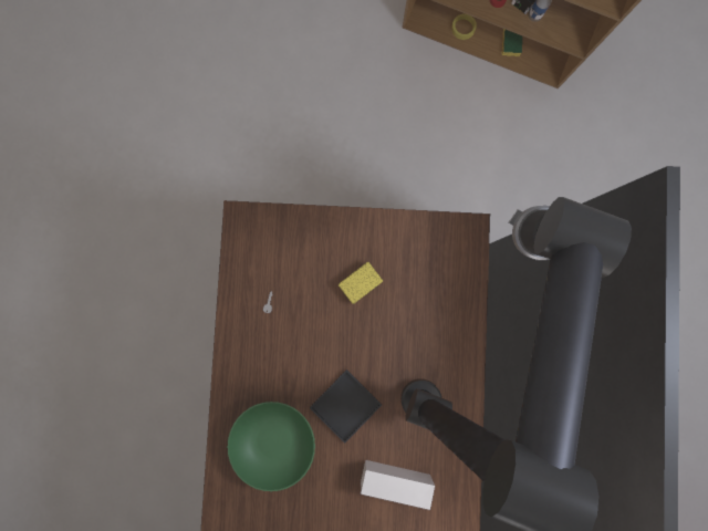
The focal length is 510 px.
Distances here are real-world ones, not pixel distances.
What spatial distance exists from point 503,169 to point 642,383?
52.14 inches

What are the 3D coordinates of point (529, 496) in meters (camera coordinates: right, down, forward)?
(0.147, 0.193, 0.423)

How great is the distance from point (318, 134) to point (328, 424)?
4.080 feet

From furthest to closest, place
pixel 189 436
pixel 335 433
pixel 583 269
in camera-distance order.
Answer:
pixel 189 436
pixel 335 433
pixel 583 269

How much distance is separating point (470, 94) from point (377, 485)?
5.077 feet

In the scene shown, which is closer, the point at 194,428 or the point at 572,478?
the point at 572,478

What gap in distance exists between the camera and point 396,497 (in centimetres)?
107.5

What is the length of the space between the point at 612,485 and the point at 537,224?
552mm

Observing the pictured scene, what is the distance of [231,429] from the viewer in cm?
110.6

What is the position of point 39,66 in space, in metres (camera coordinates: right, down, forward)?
(-1.272, -0.802, 2.046)

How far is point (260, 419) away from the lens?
3.768 feet

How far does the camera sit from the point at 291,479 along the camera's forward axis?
3.644ft

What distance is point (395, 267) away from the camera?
117.9 cm

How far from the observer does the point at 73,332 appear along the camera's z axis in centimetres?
197.0

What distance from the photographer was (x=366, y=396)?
1156mm

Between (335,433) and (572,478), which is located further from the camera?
(335,433)

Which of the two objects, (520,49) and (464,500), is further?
(520,49)

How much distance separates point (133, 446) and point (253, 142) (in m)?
1.267

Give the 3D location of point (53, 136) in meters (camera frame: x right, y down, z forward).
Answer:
(-1.201, -0.515, 2.026)

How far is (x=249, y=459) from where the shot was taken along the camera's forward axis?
1135 millimetres

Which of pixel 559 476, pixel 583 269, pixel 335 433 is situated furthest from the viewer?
pixel 335 433

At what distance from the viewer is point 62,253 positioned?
6.536 ft

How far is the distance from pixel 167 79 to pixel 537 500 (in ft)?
6.821
